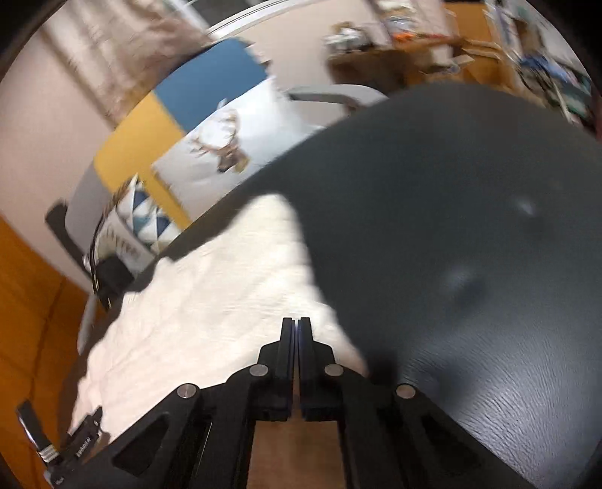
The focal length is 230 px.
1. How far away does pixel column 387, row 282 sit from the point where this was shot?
Approx. 13.6 cm.
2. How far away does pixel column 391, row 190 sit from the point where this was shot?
Approx. 17.6 cm.
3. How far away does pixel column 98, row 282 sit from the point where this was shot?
Approx. 63.7 cm.
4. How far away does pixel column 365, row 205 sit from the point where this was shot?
Approx. 18.2 cm.
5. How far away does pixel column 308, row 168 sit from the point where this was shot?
Approx. 26.1 cm.
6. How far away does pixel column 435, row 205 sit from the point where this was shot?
Approx. 14.6 cm.
